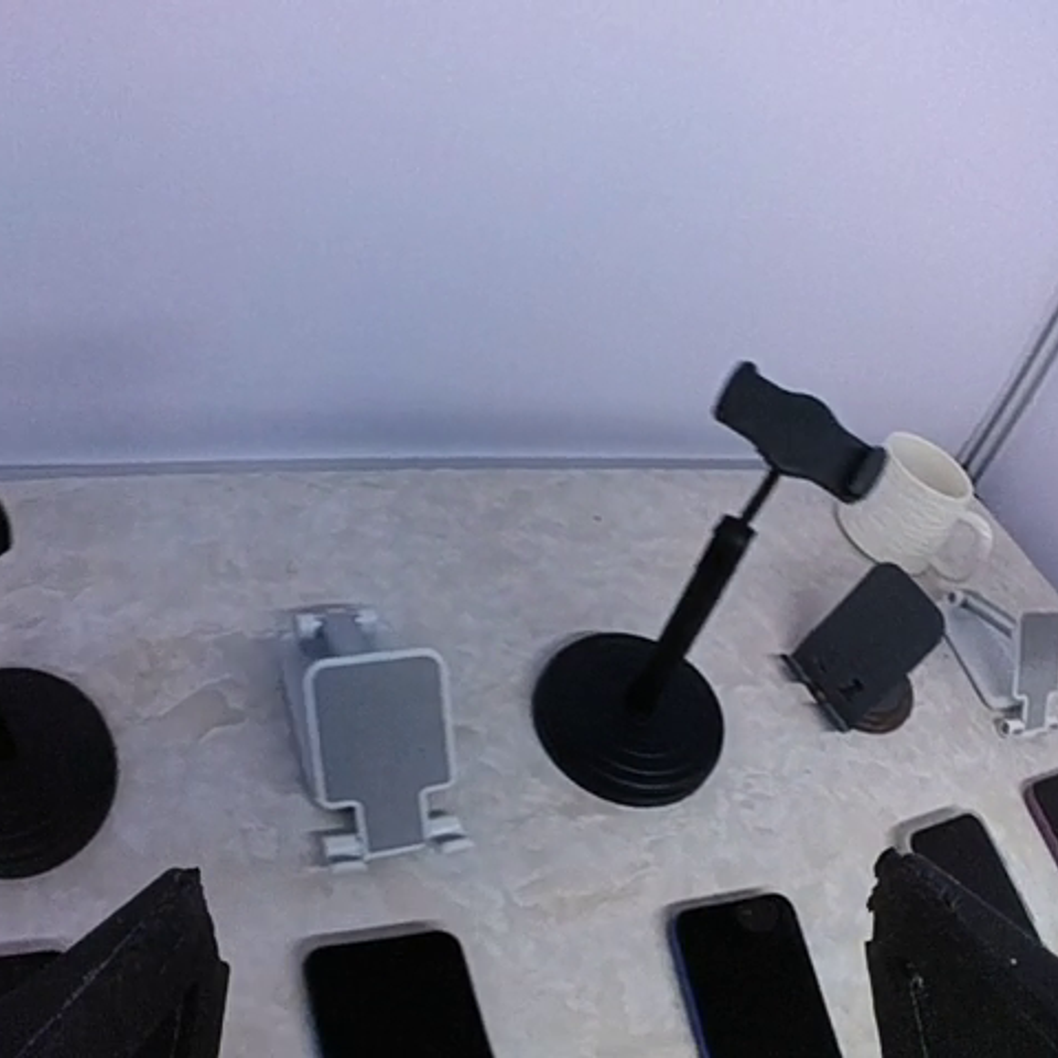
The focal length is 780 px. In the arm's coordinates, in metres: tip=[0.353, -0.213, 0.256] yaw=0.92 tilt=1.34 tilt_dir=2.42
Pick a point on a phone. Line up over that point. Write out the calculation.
Phone: at (748, 981)
Spot straight below the gripper: below the image
Error right in the image ≈ 0.168 m
Error up in the image ≈ 0.066 m
Image right, in the arm's axes = (cos(yaw), sin(yaw)) = (cos(0.92), sin(0.92)) = (0.606, 0.796)
Image up, in the arm's axes = (-sin(yaw), cos(yaw)) = (-0.796, 0.606)
Move = error right × image right + error up × image up = 0.168 × (0.606, 0.796) + 0.066 × (-0.796, 0.606) = (0.049, 0.174) m
New position = tip + move = (0.353, -0.213) + (0.049, 0.174) = (0.402, -0.039) m
Distance to move = √(0.049² + 0.174²) = 0.181 m
Lined up before moving (within 0.02 m)? 0.181 ≥ 0.02, so no
